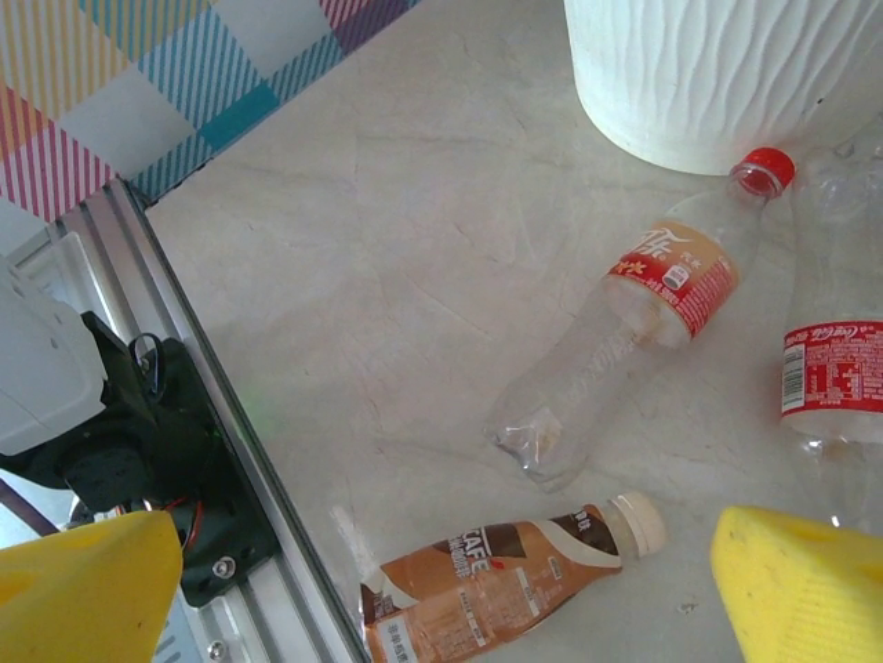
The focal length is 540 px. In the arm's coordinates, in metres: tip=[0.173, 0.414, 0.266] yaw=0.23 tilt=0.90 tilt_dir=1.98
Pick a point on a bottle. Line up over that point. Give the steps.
Bottle: at (657, 297)
Where the gripper would land: (537, 562)
Offset right in the image ≈ 0.077 m
Offset up in the image ≈ 0.130 m
Image right, in the arm's axes = (cos(yaw), sin(yaw)) = (cos(0.23), sin(0.23)) = (0.974, 0.228)
Image up, in the arm's axes = (-sin(yaw), cos(yaw)) = (-0.228, 0.974)
Move = offset right · image right + offset up · image up = 0.077 · (0.974, 0.228) + 0.130 · (-0.228, 0.974) = (0.045, 0.144) m
Goal = tip + move = (0.173, 0.414) + (0.045, 0.144) = (0.218, 0.558) m
Length of the move = √(0.045² + 0.144²) = 0.151 m
Already lined up (within 0.02 m)? 0.151 ≥ 0.02, so no
